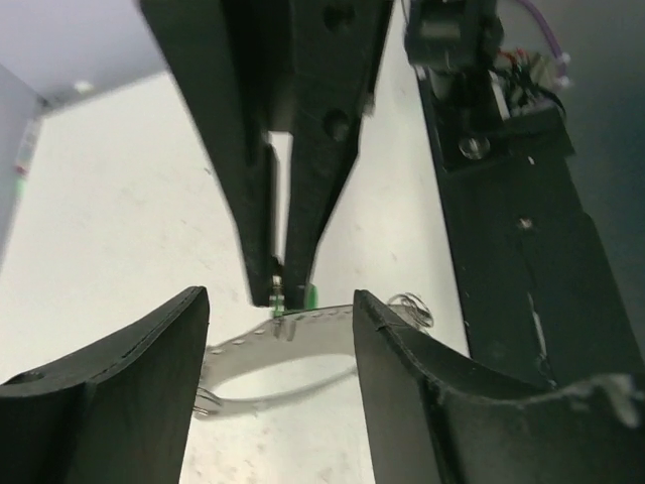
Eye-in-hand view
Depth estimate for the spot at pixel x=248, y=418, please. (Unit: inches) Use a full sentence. The distance from the camera to the spot at pixel x=248, y=418 is 18.0 in.
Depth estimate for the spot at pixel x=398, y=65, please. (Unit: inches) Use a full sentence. The distance from the camera to the spot at pixel x=398, y=65 is 23.1 in.
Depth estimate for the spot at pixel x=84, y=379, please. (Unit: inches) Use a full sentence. The distance from the camera to the spot at pixel x=84, y=379 is 2.7 in.
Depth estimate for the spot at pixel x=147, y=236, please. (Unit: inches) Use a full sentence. The distance from the camera to the spot at pixel x=147, y=236 is 24.0 in.
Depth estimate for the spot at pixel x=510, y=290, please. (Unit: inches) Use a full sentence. The distance from the camera to the spot at pixel x=510, y=290 is 16.8 in.
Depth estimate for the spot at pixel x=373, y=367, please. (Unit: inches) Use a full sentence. The distance from the camera to the spot at pixel x=373, y=367 is 4.3 in.
